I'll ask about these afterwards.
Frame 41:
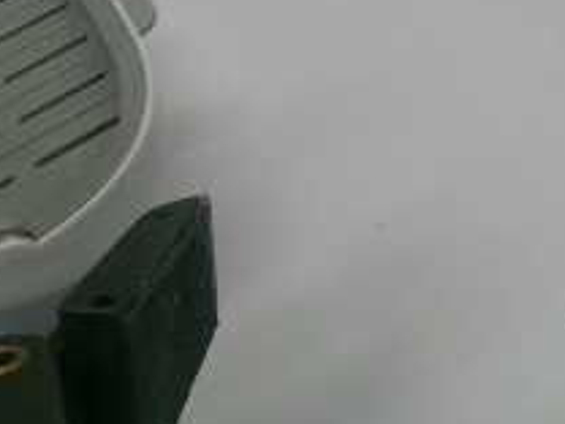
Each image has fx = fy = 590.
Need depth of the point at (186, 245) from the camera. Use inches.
Around 3.5 inches.
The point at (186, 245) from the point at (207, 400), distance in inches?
It's about 3.1 inches.
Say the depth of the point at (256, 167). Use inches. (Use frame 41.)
Somewhere near 7.7 inches.
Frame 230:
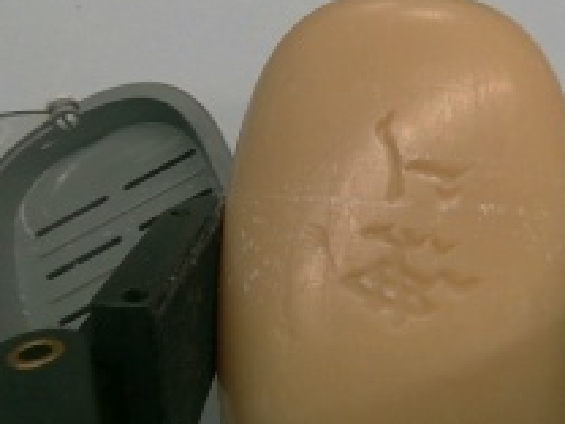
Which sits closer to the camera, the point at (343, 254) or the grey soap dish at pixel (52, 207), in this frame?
Looks like the point at (343, 254).
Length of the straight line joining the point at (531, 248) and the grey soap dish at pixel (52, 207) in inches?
About 6.3 inches.
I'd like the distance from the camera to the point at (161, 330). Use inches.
Roughly 2.7 inches.
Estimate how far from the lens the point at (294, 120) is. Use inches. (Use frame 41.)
Somewhere near 8.2 inches.
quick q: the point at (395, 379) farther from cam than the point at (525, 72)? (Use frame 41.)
No.
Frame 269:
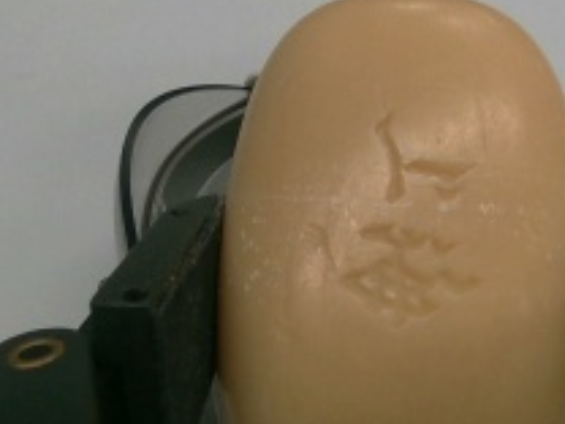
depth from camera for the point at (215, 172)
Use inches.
Roughly 6.1 inches from the viewpoint.
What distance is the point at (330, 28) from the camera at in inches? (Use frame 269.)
Maybe 3.6 inches.
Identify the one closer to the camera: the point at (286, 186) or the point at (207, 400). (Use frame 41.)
Closer: the point at (207, 400)
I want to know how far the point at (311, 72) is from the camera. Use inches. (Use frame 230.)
Maybe 3.5 inches.
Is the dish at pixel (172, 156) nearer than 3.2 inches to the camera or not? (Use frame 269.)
No.
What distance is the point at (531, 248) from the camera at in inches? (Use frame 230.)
3.0 inches.
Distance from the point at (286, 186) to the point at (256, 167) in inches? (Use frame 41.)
Best guess: 0.5 inches.
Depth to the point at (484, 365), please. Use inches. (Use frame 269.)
Estimated at 2.9 inches.
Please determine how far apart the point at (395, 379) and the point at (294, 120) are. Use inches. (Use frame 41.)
Approximately 3.8 inches.
